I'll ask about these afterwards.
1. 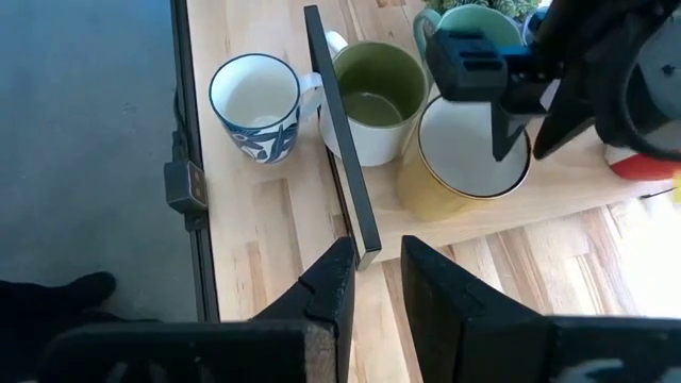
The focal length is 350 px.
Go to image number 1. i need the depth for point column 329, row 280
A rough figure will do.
approximately 7 cm
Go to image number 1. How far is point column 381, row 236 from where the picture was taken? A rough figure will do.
approximately 36 cm
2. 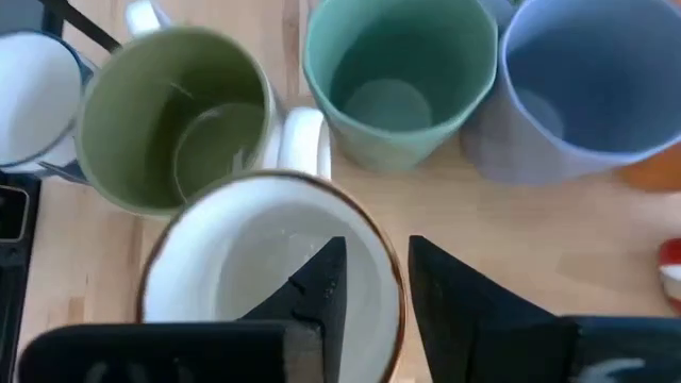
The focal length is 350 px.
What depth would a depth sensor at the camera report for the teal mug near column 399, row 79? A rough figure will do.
approximately 24 cm
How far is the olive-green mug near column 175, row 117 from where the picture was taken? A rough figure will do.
approximately 22 cm
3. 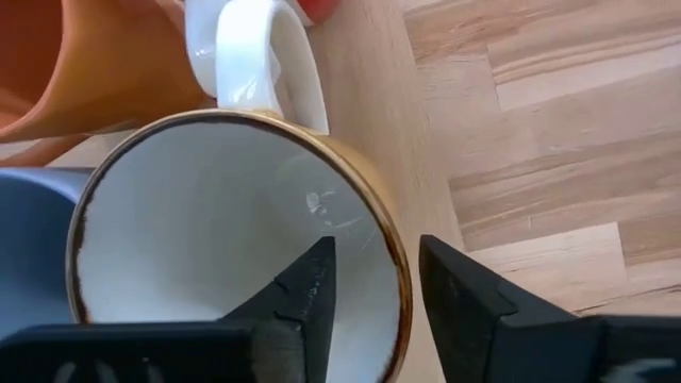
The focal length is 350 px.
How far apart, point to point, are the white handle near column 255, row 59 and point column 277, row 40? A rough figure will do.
approximately 2 cm
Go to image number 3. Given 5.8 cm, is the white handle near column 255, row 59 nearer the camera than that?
no
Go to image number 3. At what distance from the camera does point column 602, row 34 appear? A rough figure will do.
approximately 21 cm
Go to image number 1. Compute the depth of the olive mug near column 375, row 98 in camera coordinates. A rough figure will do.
approximately 39 cm
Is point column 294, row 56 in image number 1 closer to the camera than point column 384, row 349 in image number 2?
no
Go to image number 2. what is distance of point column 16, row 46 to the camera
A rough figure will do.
approximately 21 cm
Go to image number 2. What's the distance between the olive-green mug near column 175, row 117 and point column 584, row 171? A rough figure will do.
approximately 23 cm
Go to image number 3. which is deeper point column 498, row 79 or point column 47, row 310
point column 498, row 79
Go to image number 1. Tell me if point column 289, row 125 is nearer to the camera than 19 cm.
no
